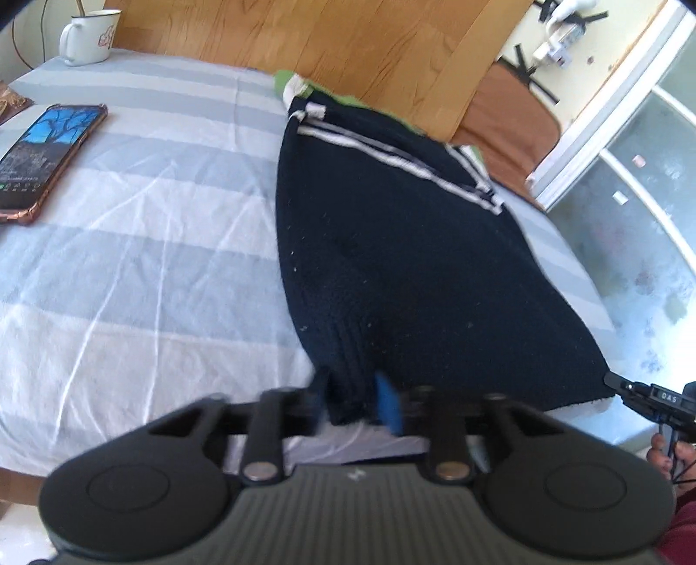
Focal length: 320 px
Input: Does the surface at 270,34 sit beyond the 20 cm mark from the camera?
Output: yes
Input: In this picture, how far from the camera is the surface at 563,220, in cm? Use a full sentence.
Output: The surface at 563,220 lies at roughly 72.4 cm from the camera.
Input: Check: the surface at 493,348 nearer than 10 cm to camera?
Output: no
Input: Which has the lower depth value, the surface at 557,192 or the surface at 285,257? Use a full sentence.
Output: When the surface at 557,192 and the surface at 285,257 are compared by distance to the camera, the closer is the surface at 285,257.
